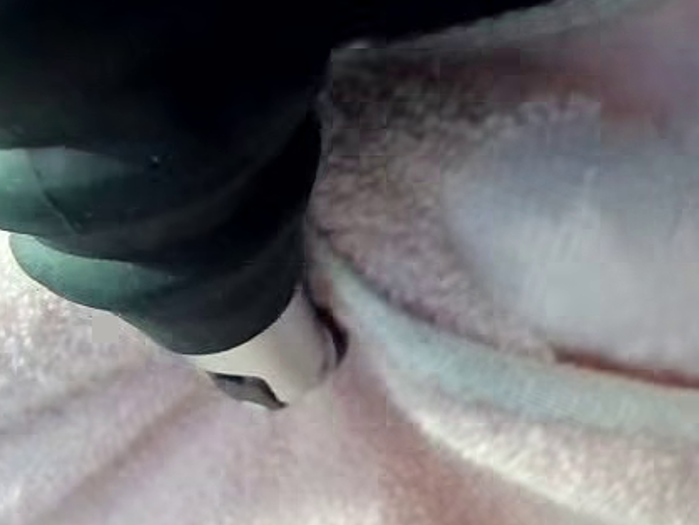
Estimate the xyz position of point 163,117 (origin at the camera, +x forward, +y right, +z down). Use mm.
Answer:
(56, -20, -16)

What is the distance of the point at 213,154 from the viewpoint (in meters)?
0.065

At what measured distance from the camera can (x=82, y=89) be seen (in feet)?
0.162

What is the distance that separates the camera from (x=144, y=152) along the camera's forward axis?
5.9cm

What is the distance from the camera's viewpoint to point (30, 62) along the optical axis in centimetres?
4.6

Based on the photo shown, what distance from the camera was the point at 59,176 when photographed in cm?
6.1

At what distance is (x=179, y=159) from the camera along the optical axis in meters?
0.062

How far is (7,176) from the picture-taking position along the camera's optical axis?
0.063m

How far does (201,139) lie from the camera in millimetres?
62

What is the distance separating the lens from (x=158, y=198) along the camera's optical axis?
0.065 m
